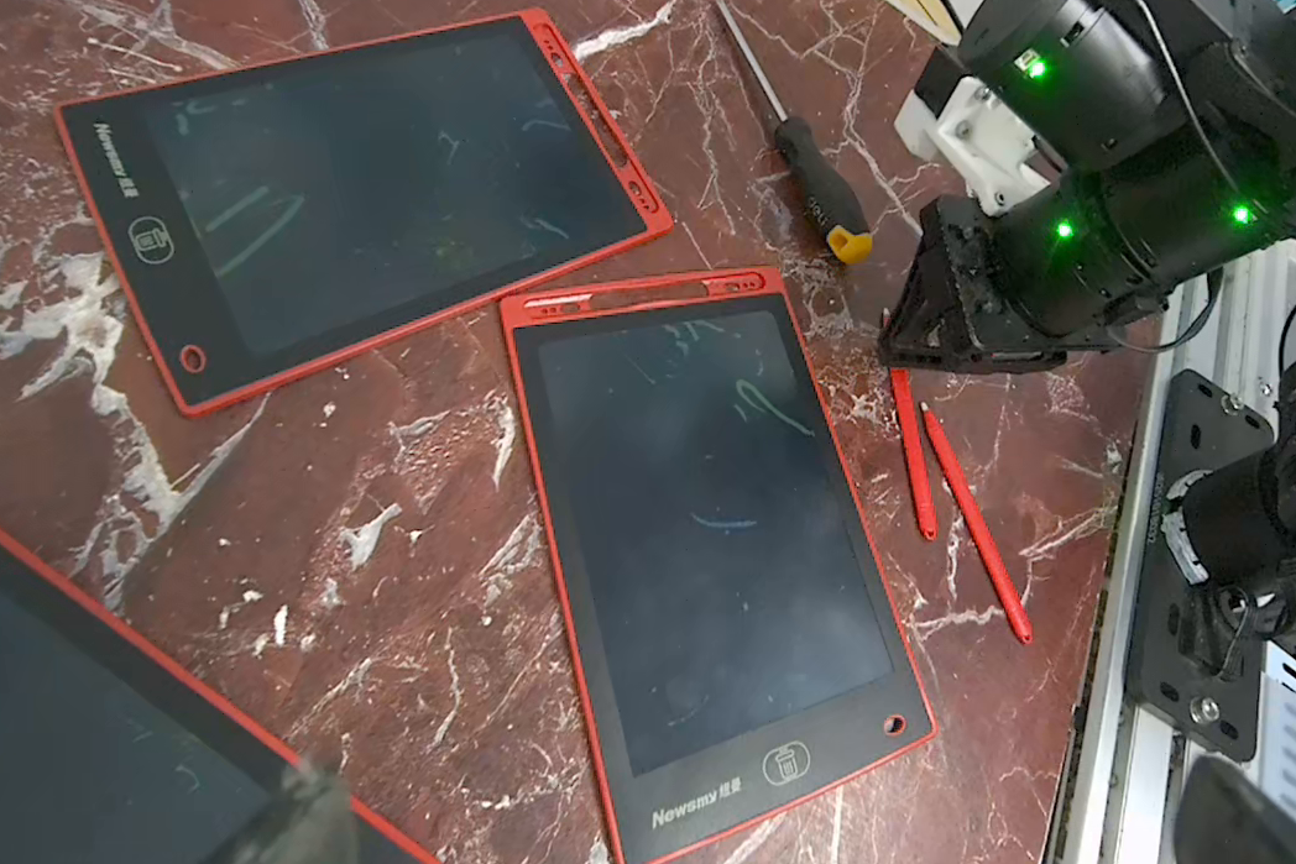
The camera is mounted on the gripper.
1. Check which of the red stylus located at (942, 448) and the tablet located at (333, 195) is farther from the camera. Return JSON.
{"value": "red stylus"}
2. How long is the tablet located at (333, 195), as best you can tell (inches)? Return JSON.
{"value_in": 8.8}
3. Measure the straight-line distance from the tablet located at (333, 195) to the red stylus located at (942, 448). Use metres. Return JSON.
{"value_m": 0.311}
